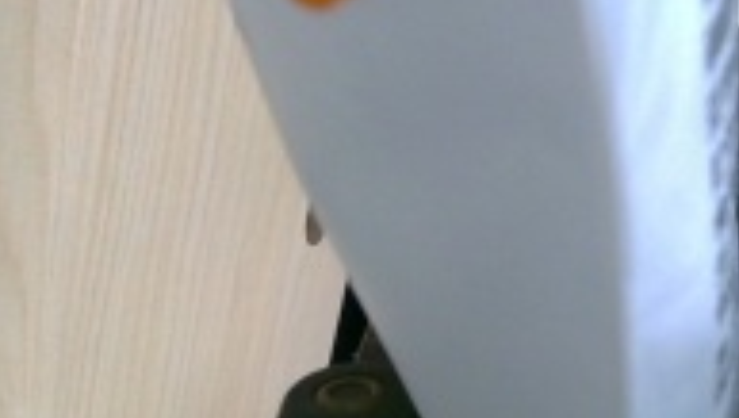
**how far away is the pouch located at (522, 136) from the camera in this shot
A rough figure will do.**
5 centimeters

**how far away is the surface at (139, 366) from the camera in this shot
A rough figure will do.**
33 centimeters

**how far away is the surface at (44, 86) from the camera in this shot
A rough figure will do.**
24 centimeters

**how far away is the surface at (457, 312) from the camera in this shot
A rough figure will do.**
6 centimeters

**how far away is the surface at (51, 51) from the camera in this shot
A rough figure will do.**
24 centimeters

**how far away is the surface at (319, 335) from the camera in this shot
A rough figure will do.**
56 centimeters

